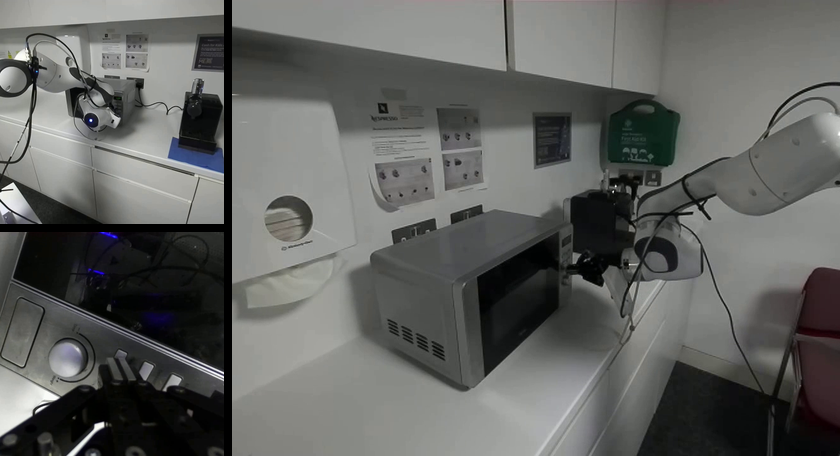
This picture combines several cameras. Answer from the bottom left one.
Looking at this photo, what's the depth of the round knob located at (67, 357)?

18.9 cm

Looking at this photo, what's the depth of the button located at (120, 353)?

18.4 cm

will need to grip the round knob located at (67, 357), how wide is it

3.3 cm

